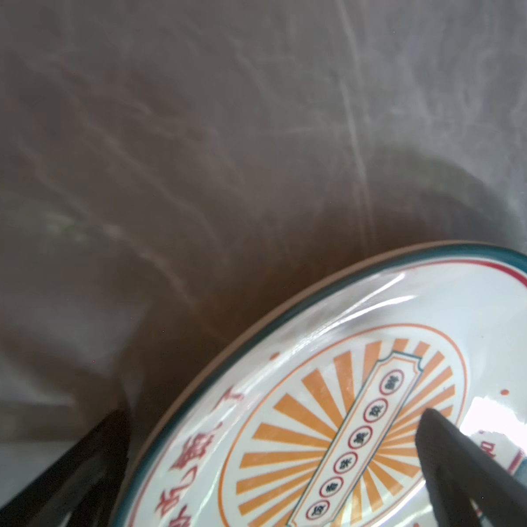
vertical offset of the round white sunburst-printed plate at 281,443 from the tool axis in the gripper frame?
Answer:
In the tool frame, the vertical correction needed to align with the round white sunburst-printed plate at 281,443 is 2.1 centimeters down.
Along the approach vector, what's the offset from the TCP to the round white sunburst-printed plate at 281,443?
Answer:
Projected onto the approach axis, the distance from the fingertips to the round white sunburst-printed plate at 281,443 comes to 0.8 centimeters.
